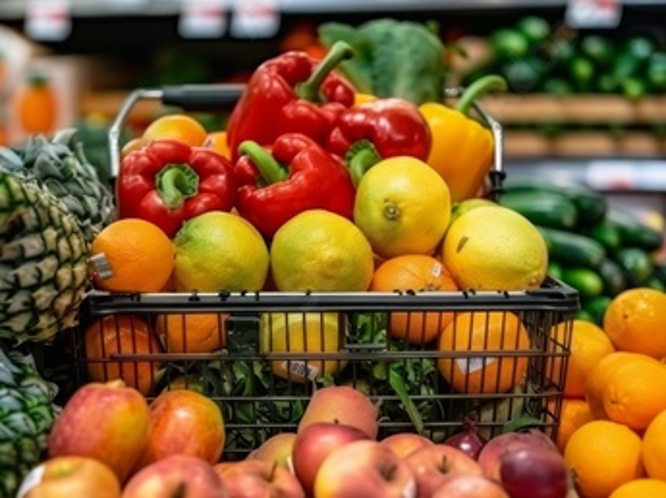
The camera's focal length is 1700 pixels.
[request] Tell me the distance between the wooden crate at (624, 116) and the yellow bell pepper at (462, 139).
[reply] 1.18 meters
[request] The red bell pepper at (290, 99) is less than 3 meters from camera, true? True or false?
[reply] True
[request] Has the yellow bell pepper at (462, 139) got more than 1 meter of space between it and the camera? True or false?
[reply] True
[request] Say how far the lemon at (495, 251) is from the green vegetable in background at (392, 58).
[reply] 0.42 meters
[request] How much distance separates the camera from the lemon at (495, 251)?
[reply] 1.25 meters
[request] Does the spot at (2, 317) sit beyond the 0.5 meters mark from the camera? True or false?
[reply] True
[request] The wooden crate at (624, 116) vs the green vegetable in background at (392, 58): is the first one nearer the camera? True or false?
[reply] False
